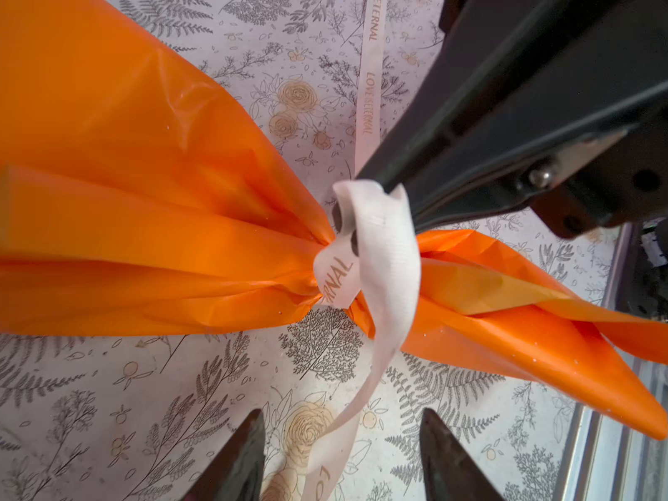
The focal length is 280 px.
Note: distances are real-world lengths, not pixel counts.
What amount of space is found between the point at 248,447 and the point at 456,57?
0.354 ft

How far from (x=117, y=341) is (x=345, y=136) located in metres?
0.248

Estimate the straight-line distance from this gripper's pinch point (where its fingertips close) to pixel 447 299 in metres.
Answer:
0.080

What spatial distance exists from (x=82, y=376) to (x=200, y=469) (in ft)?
0.310

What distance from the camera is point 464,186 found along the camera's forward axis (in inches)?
2.86

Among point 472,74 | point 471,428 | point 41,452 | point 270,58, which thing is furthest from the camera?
point 270,58

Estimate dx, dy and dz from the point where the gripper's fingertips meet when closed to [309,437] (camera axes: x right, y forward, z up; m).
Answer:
(-0.019, 0.098, -0.067)

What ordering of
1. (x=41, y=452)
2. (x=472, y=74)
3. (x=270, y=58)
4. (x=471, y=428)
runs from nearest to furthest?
(x=472, y=74) → (x=41, y=452) → (x=471, y=428) → (x=270, y=58)

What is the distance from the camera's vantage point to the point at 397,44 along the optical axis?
354 mm

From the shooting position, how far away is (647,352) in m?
0.125

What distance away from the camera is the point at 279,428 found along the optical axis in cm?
18.9

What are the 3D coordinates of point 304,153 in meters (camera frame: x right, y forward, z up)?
(-0.028, 0.272, 0.086)

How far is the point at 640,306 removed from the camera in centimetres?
27.2

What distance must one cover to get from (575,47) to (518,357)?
12.8 centimetres

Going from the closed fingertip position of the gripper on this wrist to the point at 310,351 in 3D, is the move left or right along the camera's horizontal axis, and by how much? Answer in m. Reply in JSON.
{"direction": "left", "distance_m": 0.020}

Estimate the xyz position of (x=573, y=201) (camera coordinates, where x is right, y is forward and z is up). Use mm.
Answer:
(86, 98, 16)

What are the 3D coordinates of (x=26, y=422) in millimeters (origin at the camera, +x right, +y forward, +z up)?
(-184, 170, -97)

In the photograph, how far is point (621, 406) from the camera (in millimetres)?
135

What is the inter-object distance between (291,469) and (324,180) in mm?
214

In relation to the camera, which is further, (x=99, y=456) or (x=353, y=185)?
(x=99, y=456)

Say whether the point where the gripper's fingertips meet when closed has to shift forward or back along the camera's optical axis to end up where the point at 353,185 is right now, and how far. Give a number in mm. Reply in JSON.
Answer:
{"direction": "back", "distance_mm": 21}

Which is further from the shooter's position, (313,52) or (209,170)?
(313,52)

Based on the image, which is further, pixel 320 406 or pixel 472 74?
pixel 320 406

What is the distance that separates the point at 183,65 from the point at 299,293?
0.469 feet

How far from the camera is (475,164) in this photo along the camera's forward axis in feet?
0.221

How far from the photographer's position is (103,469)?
16.7 centimetres

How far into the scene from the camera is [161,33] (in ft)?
0.961
